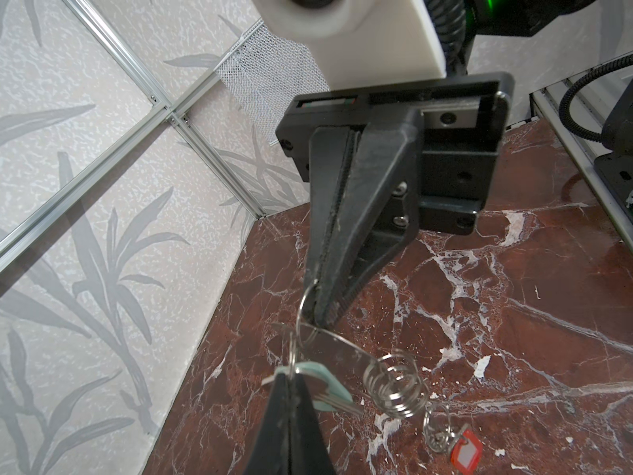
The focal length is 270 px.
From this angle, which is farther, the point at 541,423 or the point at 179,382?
the point at 179,382

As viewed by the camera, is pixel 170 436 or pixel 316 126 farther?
pixel 170 436

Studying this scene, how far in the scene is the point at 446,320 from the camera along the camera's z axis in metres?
0.369

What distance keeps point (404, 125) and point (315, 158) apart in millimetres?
38

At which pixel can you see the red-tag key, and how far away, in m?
(465, 452), 0.281 m

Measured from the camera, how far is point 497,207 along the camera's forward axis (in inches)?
17.17

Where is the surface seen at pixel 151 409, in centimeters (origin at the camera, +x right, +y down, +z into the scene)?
(-34.8, 33.7, 52.9)

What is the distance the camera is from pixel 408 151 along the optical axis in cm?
10.7

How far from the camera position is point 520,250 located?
0.378 m

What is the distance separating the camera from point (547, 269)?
13.69 inches

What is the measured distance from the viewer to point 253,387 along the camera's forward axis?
45.5cm

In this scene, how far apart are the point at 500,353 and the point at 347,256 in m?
0.306

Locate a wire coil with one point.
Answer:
[395, 391]

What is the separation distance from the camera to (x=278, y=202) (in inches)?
34.39

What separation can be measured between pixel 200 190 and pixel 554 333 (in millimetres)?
764

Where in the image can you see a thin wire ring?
(303,301)

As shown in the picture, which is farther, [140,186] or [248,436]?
[140,186]

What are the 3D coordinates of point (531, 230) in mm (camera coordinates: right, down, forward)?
(285, -9, 386)

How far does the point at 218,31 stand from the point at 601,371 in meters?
0.769

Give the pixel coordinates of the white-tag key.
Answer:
(327,393)

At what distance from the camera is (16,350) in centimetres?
38.4
